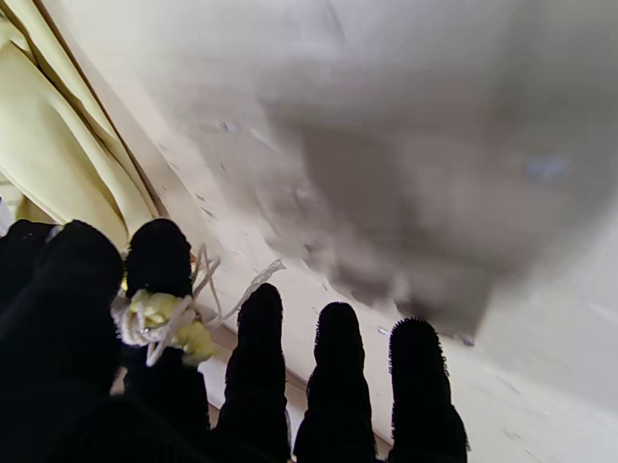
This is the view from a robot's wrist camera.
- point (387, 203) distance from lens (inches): 4.1
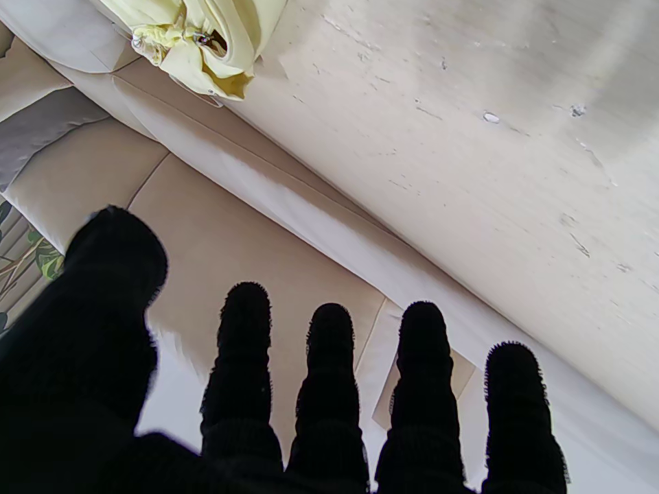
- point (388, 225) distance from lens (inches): 19.0
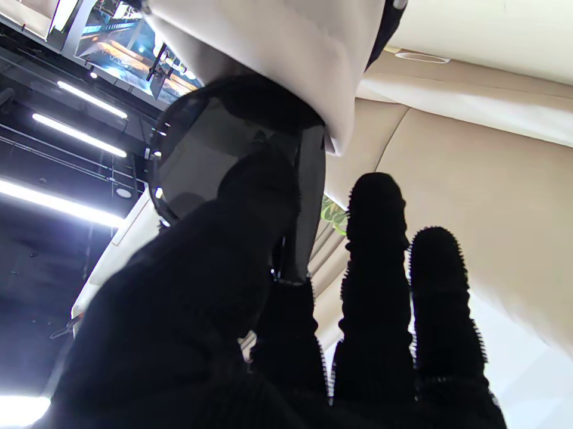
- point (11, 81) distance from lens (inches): 164.8
